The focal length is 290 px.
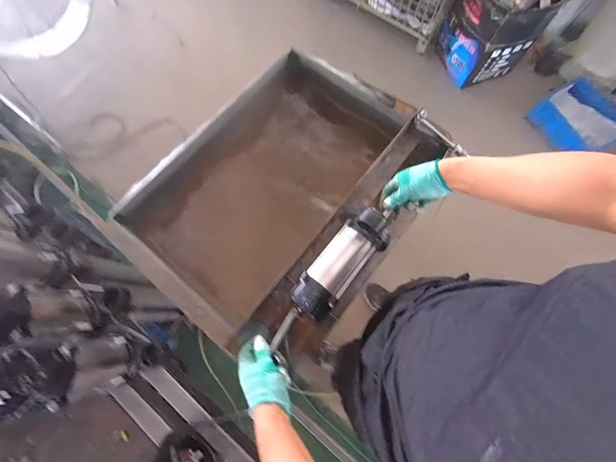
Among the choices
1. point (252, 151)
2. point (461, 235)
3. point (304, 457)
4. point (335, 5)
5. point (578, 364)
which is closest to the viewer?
point (578, 364)

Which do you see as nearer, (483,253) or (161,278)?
(161,278)

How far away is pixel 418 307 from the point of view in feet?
1.401

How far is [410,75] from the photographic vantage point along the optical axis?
1867mm

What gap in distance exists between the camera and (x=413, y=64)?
5.902ft

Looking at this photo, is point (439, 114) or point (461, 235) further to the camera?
point (439, 114)

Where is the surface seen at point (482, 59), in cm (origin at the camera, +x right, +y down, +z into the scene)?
(89.7, -88.1, 146.7)

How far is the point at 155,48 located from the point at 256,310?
84.06 inches

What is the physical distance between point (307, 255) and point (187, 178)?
1.369 ft

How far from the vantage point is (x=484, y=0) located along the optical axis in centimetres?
128.7

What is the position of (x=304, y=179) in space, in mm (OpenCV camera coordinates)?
(-10, -161, 889)

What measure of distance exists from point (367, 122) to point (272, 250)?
485mm

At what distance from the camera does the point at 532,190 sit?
42.0 cm

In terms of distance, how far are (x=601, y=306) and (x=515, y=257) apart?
1.296m

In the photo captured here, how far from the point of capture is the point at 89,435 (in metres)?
0.569

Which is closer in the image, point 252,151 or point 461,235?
point 252,151

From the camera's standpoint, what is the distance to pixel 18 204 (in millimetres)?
693

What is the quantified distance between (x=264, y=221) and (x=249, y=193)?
93mm

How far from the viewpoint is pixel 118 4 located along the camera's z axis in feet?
5.700

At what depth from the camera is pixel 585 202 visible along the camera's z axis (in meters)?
0.374

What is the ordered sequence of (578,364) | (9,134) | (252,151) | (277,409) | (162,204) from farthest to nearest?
1. (9,134)
2. (252,151)
3. (162,204)
4. (277,409)
5. (578,364)

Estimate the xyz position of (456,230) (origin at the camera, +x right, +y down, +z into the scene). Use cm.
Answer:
(65.7, -0.4, 126.3)

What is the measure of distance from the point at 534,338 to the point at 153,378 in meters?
0.643
